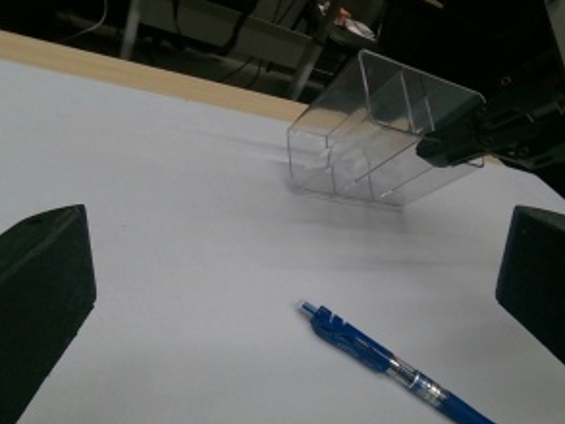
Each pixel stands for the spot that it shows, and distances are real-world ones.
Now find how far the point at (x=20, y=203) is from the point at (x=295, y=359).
Approx. 174 mm

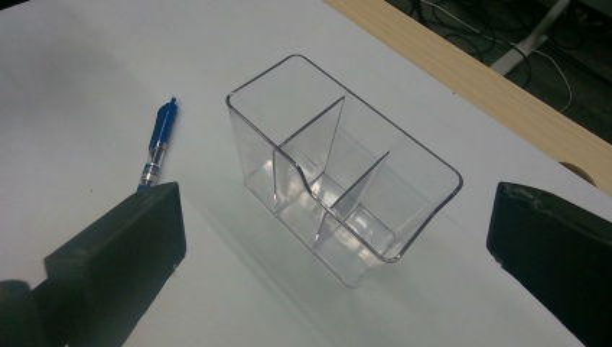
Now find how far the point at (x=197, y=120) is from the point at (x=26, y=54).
Approx. 196 mm

